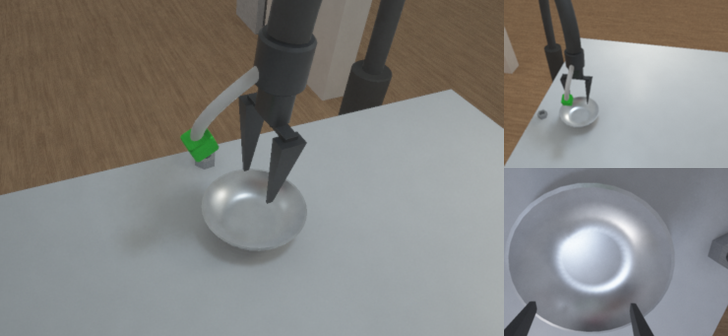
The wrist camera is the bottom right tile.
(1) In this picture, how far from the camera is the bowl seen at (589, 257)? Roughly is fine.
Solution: About 18 cm
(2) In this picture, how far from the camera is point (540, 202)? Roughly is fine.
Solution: About 12 cm
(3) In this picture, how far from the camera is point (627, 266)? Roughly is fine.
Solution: About 19 cm
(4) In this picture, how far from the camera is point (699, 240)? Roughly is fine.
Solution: About 19 cm
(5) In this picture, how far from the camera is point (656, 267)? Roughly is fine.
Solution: About 17 cm
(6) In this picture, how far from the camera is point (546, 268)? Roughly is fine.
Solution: About 17 cm
